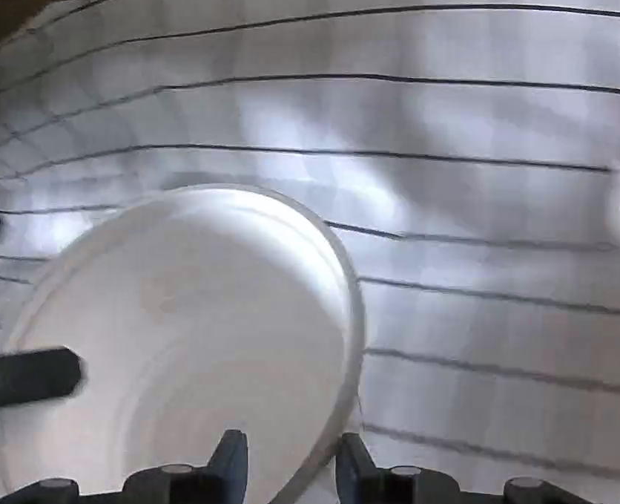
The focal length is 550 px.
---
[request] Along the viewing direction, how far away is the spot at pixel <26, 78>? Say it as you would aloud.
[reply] three hundred thirty-five millimetres
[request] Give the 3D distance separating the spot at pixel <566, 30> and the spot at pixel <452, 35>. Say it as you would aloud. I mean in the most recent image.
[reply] fifty-seven millimetres
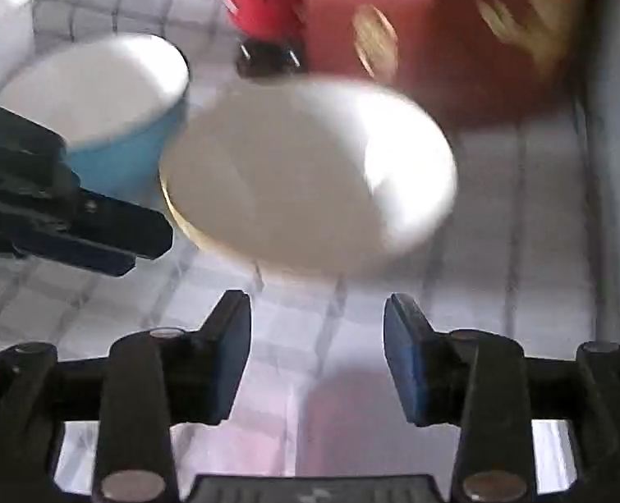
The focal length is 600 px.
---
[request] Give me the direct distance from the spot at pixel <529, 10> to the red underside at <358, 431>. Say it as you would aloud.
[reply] two hundred ninety-seven millimetres
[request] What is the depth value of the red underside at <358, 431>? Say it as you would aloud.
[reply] two hundred eighty-nine millimetres
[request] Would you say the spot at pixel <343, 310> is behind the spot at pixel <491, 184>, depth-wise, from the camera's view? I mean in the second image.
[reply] no
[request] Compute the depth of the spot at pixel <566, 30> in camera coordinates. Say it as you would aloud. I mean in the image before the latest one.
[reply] two hundred thirty millimetres
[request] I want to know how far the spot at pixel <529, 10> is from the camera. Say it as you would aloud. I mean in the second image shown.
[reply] three hundred eighty-one millimetres
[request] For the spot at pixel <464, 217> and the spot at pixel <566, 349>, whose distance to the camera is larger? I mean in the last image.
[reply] the spot at pixel <464, 217>
